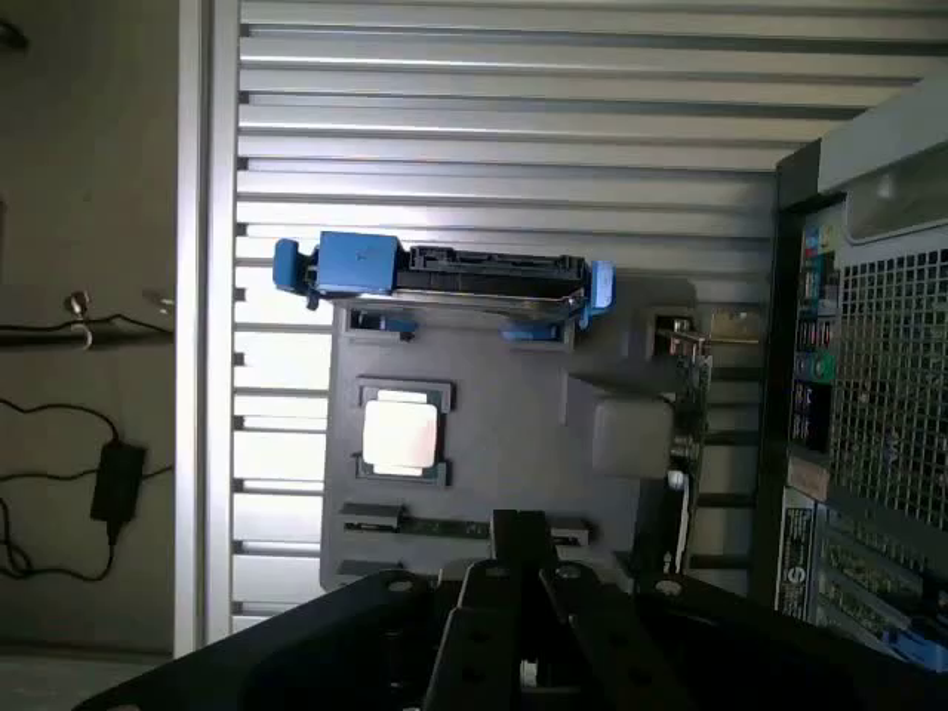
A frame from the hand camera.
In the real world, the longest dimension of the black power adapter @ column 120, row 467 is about 0.204 m.
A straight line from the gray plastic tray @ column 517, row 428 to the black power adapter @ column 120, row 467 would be 1.189 m long.
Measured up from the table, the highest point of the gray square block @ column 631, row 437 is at 0.147 m.
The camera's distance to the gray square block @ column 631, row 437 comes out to 0.214 m.
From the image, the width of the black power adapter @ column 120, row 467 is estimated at 0.090 m.
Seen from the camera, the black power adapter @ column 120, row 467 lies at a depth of 1.233 m.
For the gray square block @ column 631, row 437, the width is 0.029 m.
